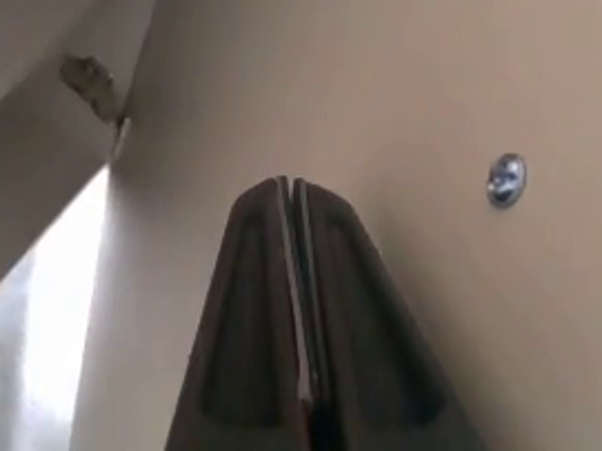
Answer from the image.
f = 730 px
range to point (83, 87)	58.9 cm
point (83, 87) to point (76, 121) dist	4.9 cm
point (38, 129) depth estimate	63.7 cm
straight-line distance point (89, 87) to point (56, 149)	8.4 cm
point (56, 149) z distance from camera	64.1 cm
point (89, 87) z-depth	58.8 cm
